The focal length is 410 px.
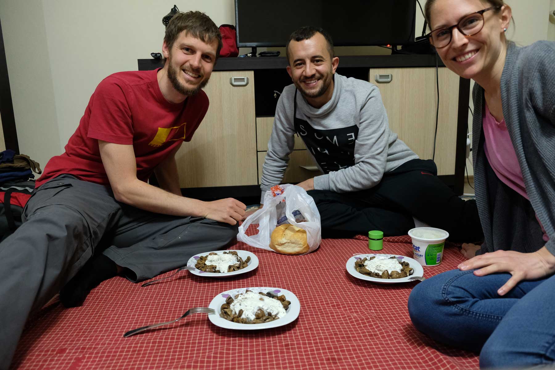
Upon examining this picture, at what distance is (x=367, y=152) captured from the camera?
1.74 m

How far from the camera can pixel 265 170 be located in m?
2.04

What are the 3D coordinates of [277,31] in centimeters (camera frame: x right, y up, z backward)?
(0, 88, -236)

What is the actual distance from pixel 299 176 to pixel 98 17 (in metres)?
1.53

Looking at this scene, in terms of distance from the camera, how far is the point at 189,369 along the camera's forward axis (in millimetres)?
896

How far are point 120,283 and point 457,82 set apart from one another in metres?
2.12

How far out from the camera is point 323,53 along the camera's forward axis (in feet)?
5.78

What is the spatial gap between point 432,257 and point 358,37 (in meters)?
1.55

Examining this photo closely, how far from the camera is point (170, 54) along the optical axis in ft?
5.20

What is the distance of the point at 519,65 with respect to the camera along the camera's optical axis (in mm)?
935

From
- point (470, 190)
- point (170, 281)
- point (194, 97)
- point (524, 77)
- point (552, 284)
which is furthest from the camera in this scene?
point (470, 190)

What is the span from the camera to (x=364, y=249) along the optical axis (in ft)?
5.28

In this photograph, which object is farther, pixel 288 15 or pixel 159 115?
pixel 288 15

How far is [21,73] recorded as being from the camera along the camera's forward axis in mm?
2445

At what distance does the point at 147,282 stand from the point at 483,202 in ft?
3.50

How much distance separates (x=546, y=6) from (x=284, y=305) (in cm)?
306

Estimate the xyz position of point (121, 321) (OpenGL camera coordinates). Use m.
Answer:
(-0.42, -0.37, -1.10)

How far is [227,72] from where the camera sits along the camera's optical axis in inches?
88.5

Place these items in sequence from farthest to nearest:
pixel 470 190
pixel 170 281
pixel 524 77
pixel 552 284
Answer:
pixel 470 190
pixel 170 281
pixel 524 77
pixel 552 284

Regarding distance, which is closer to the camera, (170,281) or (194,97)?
(170,281)

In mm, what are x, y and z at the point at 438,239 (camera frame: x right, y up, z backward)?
(535, -181, -1368)

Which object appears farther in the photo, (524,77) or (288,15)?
(288,15)

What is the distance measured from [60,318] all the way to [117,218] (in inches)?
17.8
